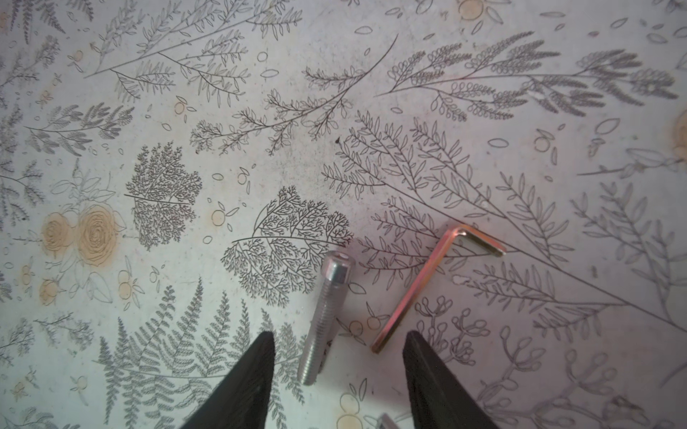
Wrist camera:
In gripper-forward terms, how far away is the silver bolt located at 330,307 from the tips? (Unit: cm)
1.8 centimetres
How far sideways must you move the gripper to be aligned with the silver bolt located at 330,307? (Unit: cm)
left: 0.3 centimetres
